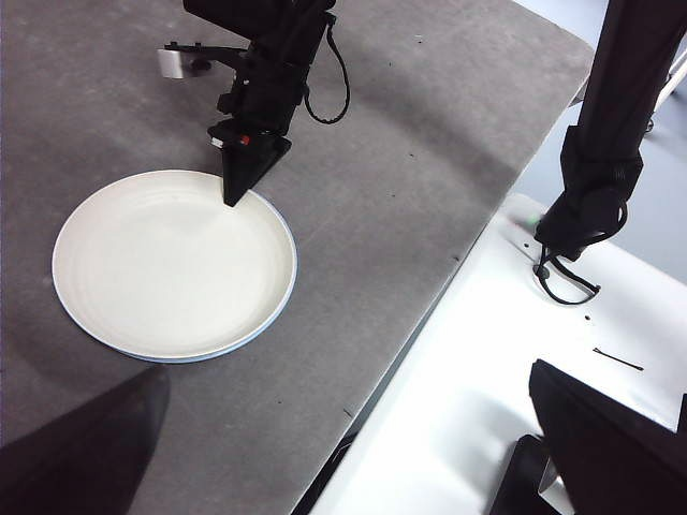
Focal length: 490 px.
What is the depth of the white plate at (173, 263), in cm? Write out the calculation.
Actual size ≈ 21.4 cm
Edges: (52, 266), (296, 266)
Apparent size = 296 - 52 = 244 px
Depth = focal length × actual size / apparent size = 490 × 21.4 / 244 = 43.0 cm
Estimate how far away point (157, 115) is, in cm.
57.6
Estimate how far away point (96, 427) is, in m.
0.092
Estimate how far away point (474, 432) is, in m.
0.440
